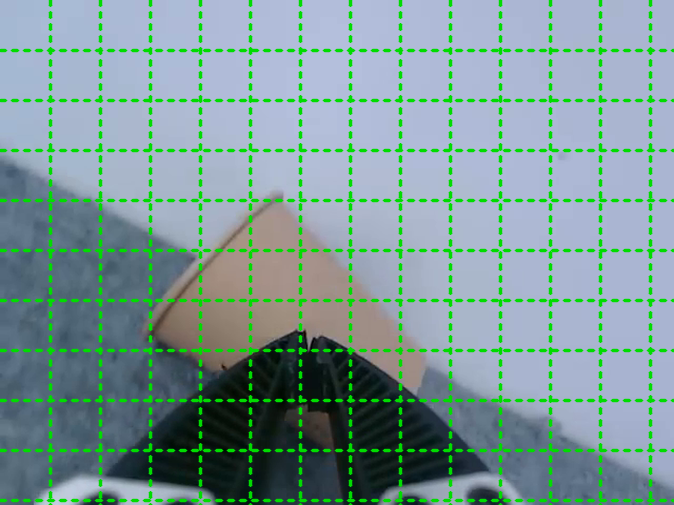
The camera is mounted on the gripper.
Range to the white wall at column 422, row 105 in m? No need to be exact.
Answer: 0.21 m
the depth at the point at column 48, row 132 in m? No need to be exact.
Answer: 0.22 m
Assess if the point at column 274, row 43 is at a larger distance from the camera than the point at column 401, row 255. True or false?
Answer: false
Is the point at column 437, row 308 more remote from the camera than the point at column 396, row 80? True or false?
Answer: true
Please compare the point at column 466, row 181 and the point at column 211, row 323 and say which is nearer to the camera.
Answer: the point at column 211, row 323
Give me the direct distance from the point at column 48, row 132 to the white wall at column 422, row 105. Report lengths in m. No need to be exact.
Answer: 0.17 m
